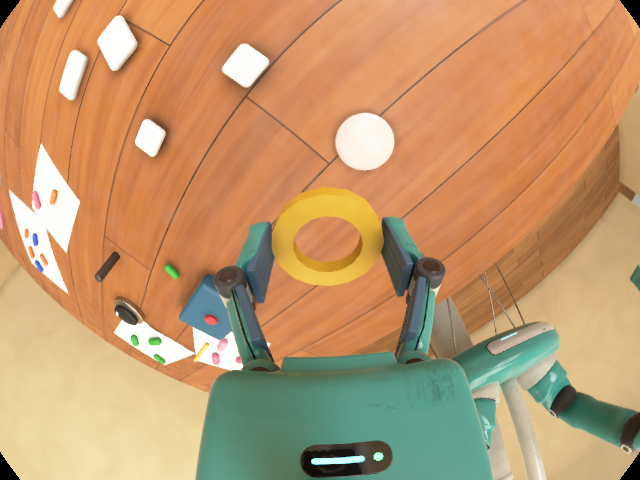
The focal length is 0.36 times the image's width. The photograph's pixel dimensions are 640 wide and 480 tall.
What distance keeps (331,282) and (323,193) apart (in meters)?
0.065

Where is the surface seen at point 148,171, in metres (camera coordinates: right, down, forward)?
(-0.247, -0.099, 0.259)

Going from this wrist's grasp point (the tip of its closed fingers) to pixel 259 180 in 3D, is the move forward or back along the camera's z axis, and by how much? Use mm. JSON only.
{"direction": "forward", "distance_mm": 144}

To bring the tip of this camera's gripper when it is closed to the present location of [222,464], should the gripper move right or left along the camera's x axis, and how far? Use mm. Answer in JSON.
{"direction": "left", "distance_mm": 26}

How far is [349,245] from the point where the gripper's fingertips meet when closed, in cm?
21.1

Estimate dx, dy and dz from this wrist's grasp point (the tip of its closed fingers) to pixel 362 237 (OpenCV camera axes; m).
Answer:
(0.020, -0.004, -0.003)

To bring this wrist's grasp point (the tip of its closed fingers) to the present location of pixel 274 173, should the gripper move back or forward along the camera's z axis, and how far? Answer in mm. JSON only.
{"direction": "forward", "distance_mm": 140}

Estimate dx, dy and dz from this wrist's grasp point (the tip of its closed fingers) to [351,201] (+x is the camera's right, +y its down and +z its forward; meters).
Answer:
(0.012, -0.023, -0.016)

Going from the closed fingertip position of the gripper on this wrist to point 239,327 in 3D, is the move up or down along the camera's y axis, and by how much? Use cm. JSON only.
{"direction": "down", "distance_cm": 3.2}

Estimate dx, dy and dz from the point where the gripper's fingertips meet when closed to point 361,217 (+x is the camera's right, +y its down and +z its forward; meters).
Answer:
(0.018, -0.015, -0.010)

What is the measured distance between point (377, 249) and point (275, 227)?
0.206 ft

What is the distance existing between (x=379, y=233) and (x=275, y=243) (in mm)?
61

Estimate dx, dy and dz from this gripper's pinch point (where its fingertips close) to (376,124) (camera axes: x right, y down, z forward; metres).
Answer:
(0.059, -0.133, 0.097)

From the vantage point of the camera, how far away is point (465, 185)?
28.5 centimetres

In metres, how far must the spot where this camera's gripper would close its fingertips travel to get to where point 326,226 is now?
0.188

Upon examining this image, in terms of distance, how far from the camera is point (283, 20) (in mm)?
166

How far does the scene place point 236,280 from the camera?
96 mm

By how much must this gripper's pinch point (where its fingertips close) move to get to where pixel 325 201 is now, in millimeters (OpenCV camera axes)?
(-2, -23, -16)

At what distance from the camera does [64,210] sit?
0.907 ft

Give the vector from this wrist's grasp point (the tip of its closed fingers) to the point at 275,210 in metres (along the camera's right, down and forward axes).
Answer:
(-0.065, -0.042, 0.170)
